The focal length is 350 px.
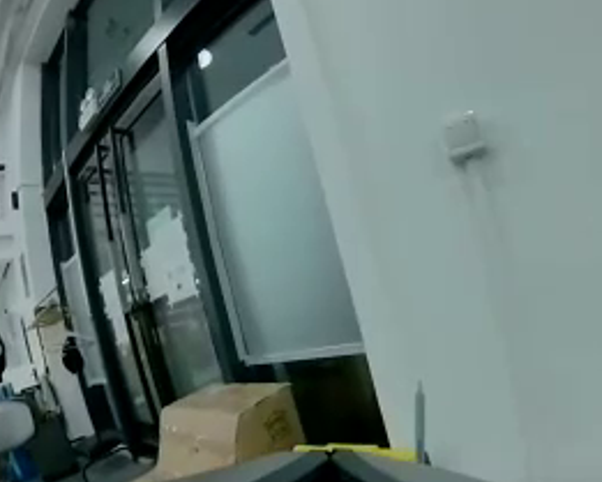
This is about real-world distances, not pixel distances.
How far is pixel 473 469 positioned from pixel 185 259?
5.456ft

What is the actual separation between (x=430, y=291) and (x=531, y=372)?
29.1 centimetres

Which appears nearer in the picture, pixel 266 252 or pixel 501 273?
pixel 501 273

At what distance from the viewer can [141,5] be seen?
235.8 cm

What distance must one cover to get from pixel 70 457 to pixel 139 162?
2.605 meters

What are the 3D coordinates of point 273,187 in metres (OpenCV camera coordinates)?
(-0.119, -0.228, 1.499)

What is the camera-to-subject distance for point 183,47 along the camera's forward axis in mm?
1905

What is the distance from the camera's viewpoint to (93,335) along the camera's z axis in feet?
9.185

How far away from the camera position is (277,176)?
1.480 meters

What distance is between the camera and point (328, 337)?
1362 millimetres

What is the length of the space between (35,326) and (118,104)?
239.4 centimetres

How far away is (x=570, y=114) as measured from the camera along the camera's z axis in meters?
0.569

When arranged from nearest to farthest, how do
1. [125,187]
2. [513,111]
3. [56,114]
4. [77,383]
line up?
[513,111]
[125,187]
[77,383]
[56,114]

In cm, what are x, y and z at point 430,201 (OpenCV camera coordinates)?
(29.0, -9.3, 75.7)

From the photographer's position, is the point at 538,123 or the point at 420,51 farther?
the point at 420,51

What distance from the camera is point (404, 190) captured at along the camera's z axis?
0.793 m

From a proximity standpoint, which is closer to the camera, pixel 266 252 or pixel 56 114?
pixel 266 252

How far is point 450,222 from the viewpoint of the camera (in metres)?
0.728

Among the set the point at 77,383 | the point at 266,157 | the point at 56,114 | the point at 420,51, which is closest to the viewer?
the point at 420,51

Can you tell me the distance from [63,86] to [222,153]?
2.772m

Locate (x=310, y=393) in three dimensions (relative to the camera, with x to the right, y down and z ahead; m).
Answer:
(0.038, 0.776, 1.668)

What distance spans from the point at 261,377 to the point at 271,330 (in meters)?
0.300

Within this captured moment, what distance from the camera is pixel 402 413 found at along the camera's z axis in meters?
0.786
